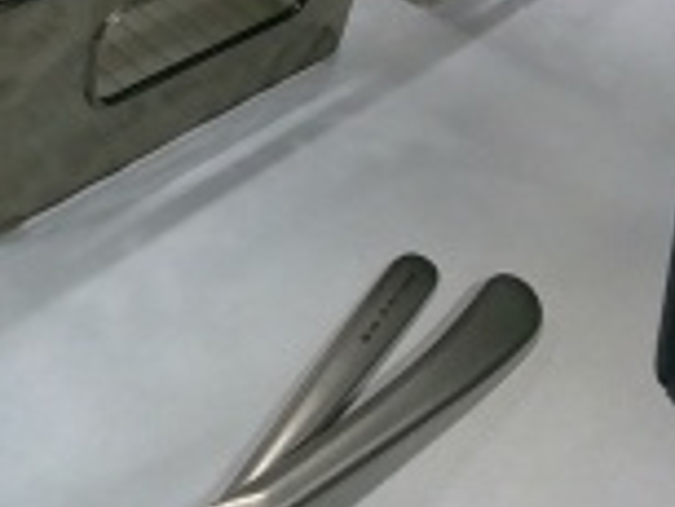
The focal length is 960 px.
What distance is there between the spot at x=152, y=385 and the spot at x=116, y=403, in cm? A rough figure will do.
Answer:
1 cm
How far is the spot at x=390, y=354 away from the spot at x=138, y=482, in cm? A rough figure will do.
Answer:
7 cm
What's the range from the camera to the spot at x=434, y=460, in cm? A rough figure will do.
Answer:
23 cm
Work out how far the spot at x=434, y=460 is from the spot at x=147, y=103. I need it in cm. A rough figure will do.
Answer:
12 cm
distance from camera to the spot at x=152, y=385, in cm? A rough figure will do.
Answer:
23 cm
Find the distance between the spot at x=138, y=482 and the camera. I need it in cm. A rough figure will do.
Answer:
21 cm
